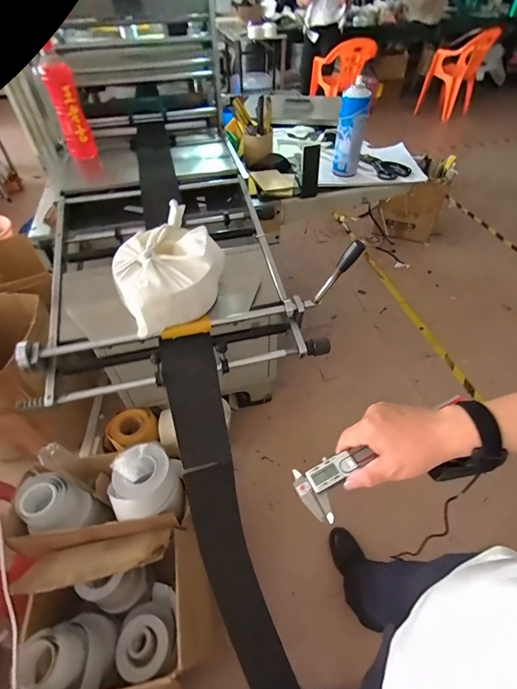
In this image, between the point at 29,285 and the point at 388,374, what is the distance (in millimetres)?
1543

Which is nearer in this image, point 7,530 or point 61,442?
point 7,530

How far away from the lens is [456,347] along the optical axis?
2.015m

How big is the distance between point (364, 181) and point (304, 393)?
0.946m

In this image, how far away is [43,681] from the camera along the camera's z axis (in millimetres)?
753

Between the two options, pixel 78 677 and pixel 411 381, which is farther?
pixel 411 381

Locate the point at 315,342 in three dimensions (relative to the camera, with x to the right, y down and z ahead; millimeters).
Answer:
(93, -3, 564)

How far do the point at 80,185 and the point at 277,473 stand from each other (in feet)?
3.686

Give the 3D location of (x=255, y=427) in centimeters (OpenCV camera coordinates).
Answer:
(-1.4, 34.6, 145.5)

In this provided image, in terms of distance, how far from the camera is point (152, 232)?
0.559 meters

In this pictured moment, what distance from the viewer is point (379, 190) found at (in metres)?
0.865

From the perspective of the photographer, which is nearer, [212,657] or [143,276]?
[143,276]

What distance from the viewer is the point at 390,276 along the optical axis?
214.6 cm

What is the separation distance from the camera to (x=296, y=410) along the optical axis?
1.530 m

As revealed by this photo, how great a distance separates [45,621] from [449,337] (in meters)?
2.122

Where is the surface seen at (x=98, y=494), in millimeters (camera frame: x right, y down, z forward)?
(-482, 452, 1047)

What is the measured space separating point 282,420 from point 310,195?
3.091ft

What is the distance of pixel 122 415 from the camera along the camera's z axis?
123.7 cm

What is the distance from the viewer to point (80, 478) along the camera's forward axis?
3.270 feet

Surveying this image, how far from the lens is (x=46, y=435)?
1361 millimetres

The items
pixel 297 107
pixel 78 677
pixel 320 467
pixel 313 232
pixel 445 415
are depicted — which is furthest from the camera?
pixel 313 232

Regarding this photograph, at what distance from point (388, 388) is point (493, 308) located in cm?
92.2

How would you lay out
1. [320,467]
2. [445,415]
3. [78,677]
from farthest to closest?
[78,677]
[320,467]
[445,415]
